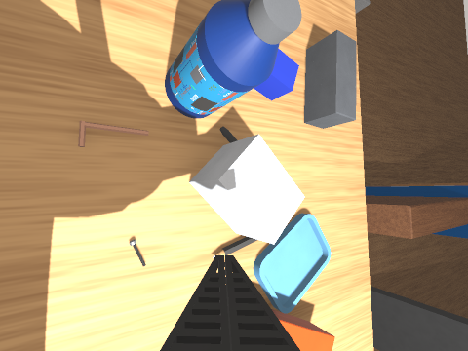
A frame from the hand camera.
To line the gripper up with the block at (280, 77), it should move 7 centimetres right and 9 centimetres up.
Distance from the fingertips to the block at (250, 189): 8 centimetres.
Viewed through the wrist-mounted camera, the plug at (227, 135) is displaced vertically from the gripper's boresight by 3 centimetres up.
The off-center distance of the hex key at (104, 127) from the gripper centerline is 10 centimetres left.
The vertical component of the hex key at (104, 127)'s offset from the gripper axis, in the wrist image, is 5 centimetres up.
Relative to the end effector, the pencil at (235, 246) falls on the right.
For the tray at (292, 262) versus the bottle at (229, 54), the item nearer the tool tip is the bottle.
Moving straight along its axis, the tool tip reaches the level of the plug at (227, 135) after 15 centimetres.
